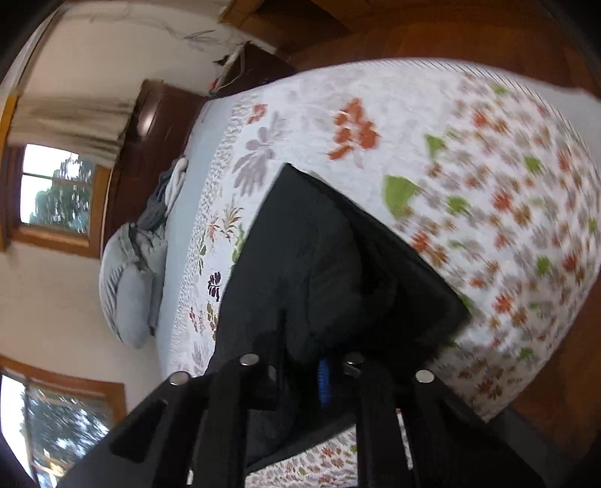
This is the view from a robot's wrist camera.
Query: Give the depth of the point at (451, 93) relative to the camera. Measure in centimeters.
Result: 11.6 cm from the camera.
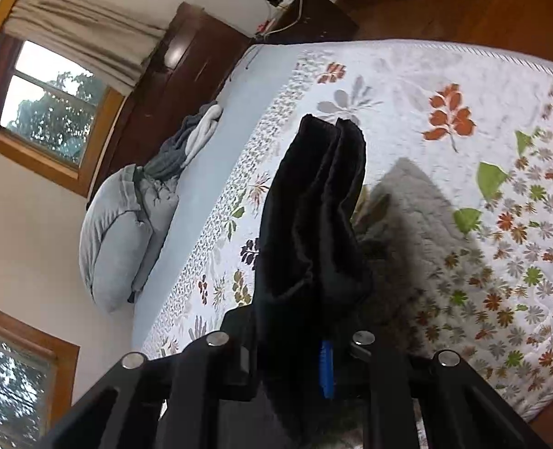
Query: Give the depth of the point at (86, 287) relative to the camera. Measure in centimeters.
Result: 141.8 cm from the camera.
